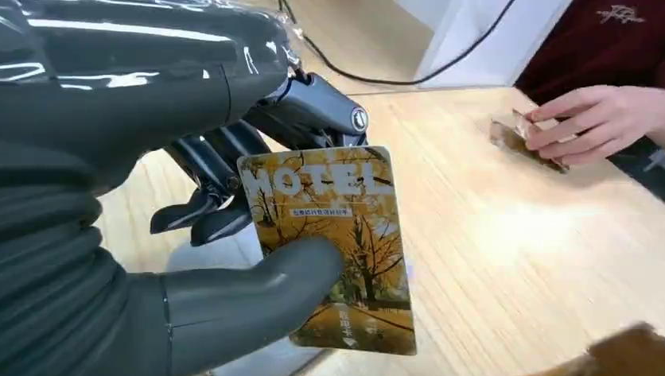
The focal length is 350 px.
Q1. Distance of point [606, 109] from camera < 58cm? Write 1 for yes and 0 for no.
A1. 1

Q2. What depth does the camera see point [431, 25] at?
A2. Close to 62.4cm.

Q3. Which of the two, point [324, 69] or point [569, 142], is further from the camera?
A3. It's point [324, 69].

Q4. Depth estimate for point [623, 138], please.
A4. Estimated at 34.8cm.

